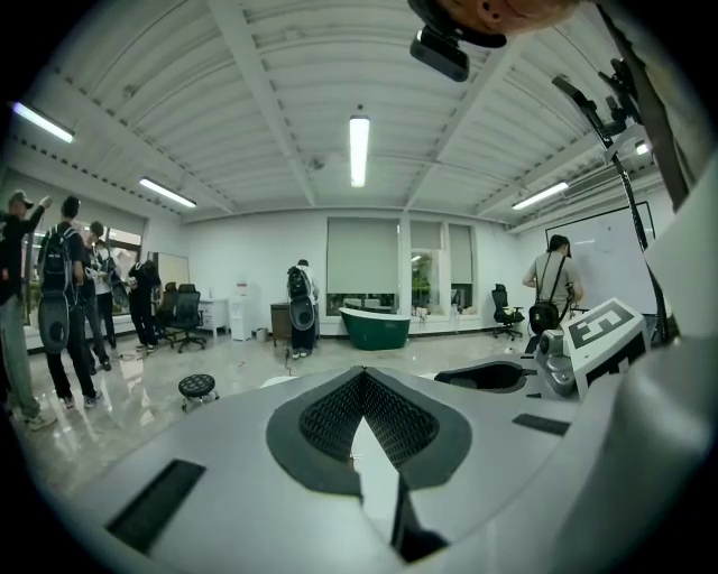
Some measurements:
Query: In terms of distance to the camera, which is greater: the point at (389, 207) or the green tub seen at (386, 326)?
Result: The point at (389, 207).
Query: Checking: how far is the point at (281, 223) from my camera right now, in feet? No need to be exact. Write numbers in words.
Result: Eleven feet.
Query: What distance is the point at (431, 296) from the camera at, in feet? No need to be exact. Write numbers in words.
Result: Twelve feet.
Query: Distance from the green tub seen at (386, 326) to the point at (282, 164), in feet? No need to be exact. Write numbers in words.
Result: Ten feet.
